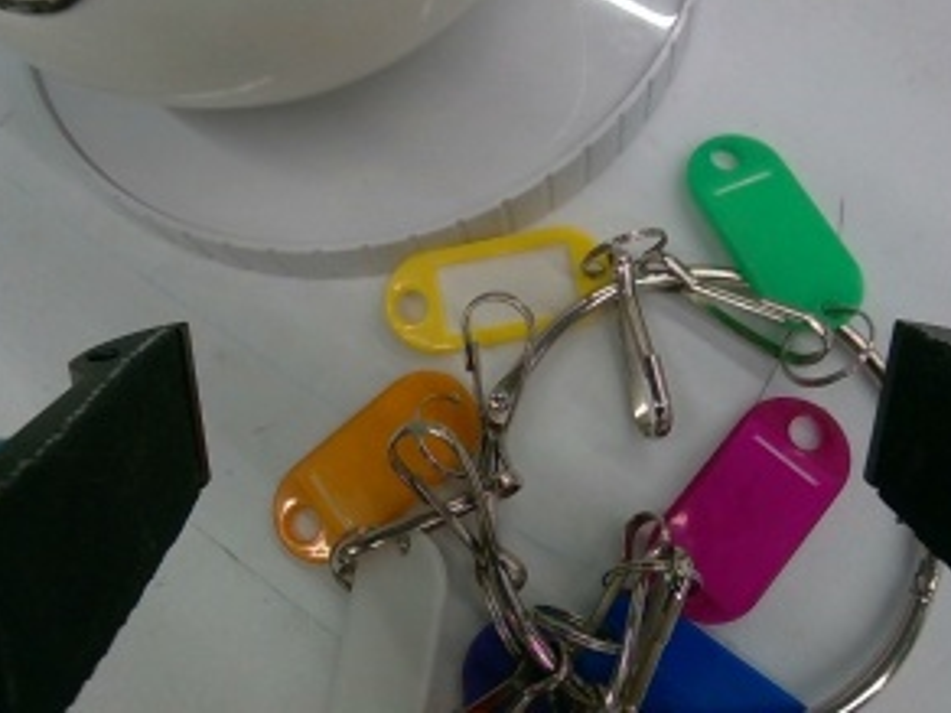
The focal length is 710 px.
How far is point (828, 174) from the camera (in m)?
0.152
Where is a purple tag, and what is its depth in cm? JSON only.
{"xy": [753, 503], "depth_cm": 13.3}
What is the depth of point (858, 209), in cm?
14.9
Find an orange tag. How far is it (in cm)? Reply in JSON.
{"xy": [340, 493], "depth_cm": 14.3}
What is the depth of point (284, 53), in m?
0.112
